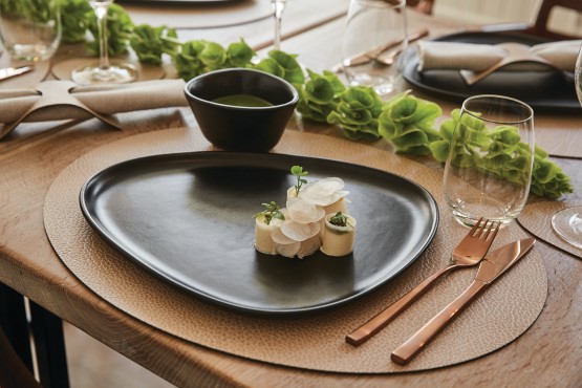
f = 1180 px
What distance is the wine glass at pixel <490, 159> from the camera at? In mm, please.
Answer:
Around 1047 mm
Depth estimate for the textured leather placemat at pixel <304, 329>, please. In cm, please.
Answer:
Around 94.0 cm
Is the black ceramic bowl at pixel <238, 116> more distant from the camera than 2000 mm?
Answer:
No
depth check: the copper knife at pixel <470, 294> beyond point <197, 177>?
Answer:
No
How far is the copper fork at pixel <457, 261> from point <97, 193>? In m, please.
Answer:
Around 0.339 m
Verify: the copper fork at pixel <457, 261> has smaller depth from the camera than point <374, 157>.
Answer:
Yes
